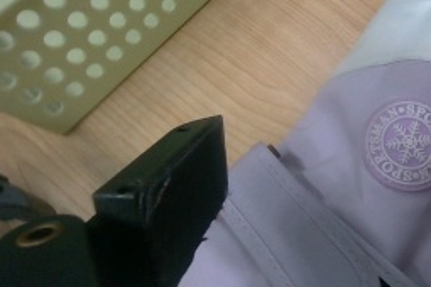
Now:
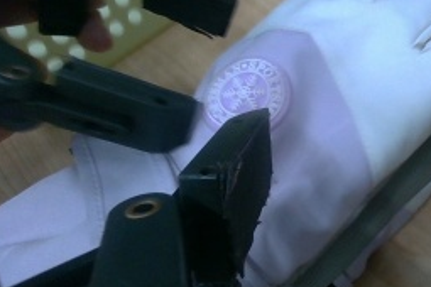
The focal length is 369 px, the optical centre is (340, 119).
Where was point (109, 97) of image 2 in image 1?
moved
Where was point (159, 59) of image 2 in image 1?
[200, 51]
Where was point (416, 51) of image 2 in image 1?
out of view
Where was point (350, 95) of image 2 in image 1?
out of view
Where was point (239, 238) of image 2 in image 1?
on the gripper
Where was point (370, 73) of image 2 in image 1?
out of view
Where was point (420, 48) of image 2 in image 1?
out of view
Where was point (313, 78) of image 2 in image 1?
out of view
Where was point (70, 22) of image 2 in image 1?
moved
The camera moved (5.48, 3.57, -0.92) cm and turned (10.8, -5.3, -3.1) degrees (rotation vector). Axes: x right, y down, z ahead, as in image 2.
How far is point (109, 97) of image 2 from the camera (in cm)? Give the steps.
Same point in image 1: it moved, so can't triangulate
Estimated depth ≈ 10.4 cm
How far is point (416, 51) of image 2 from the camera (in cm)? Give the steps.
Same point in image 1: out of view, so can't triangulate
Estimated depth ≈ 10.9 cm
